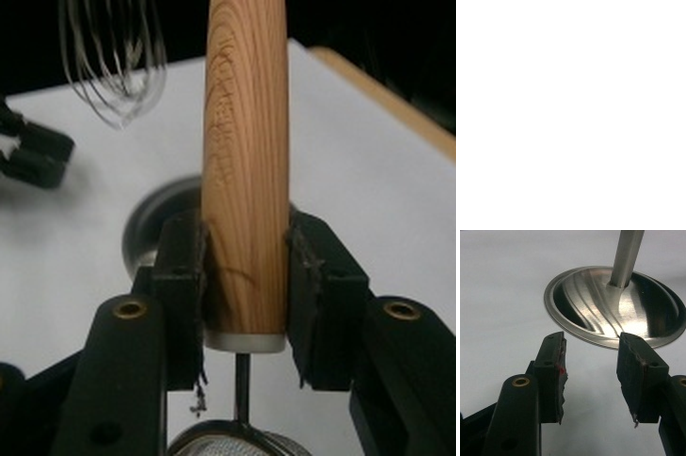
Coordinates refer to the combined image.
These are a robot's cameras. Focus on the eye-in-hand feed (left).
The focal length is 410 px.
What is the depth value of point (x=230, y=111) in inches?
4.0 inches
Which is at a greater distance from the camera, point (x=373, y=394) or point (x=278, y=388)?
point (x=278, y=388)
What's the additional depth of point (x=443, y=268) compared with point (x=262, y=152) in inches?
8.9 inches
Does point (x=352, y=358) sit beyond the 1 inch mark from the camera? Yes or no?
yes
